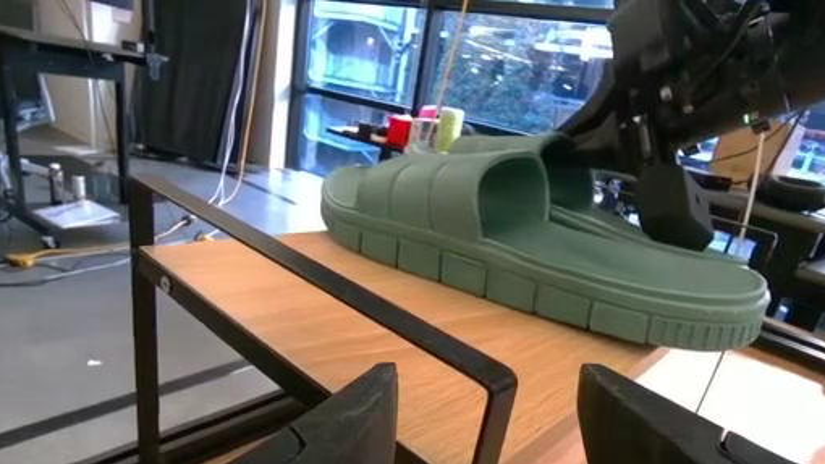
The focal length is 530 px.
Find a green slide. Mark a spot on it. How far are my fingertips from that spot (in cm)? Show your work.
Where the fingertips would meet: pixel (490, 387), depth ≈ 11.0 cm
Green slide: pixel (442, 215), depth ≈ 23.1 cm
Forward = object depth - fingertip depth = 23.1 - 11.0 = 12.1 cm
Right of the fingertips ≈ -1.0 cm
Down from the fingertips ≈ -5.4 cm
Straight-line distance = √(forward² + right² + down²) = √(12.1² + (-1.0)² + (-5.4)²) = 13.3 cm
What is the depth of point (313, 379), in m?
0.158
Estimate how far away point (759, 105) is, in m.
0.304
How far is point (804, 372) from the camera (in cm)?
62.0
